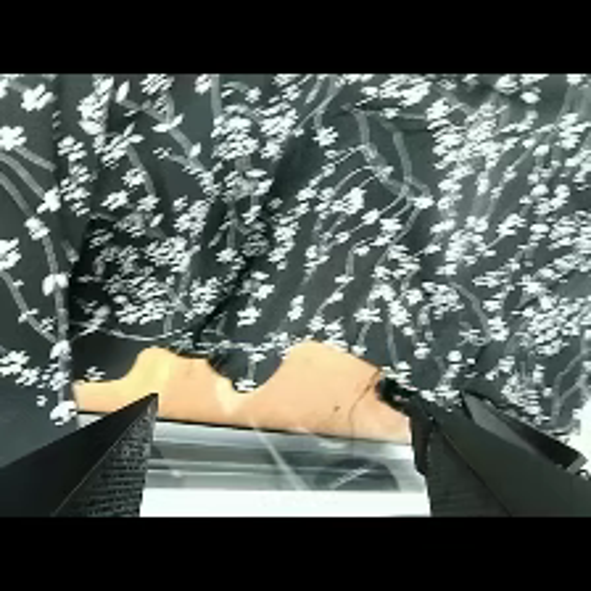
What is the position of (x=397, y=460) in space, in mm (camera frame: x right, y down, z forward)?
(91, 115, 474)

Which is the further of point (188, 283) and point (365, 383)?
point (365, 383)

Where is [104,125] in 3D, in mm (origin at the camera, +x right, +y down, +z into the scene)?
(-60, -63, 220)

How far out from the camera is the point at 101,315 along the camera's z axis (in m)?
0.266

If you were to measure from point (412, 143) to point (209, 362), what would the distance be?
145 mm

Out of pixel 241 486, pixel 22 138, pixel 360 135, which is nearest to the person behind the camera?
pixel 22 138

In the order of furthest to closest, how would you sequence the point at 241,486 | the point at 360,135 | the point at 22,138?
the point at 241,486, the point at 360,135, the point at 22,138

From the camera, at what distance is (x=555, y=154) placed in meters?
0.361

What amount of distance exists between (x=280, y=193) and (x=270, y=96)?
1.75 inches

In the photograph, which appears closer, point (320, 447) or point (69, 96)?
point (69, 96)

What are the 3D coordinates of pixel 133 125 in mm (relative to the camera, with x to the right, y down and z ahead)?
(-51, -66, 229)

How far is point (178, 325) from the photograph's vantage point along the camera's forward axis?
291mm

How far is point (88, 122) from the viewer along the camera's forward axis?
0.216 meters

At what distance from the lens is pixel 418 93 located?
28.6cm

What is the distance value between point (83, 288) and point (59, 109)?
0.075m

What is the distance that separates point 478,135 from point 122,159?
0.605 ft

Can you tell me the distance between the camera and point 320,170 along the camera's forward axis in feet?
0.930

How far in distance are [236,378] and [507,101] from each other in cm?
19.6

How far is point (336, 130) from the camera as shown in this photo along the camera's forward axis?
0.276 meters

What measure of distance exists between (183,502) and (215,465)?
0.098ft

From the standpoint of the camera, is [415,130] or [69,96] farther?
[415,130]

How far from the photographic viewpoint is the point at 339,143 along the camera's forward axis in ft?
0.921

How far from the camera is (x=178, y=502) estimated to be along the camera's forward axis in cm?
36.9
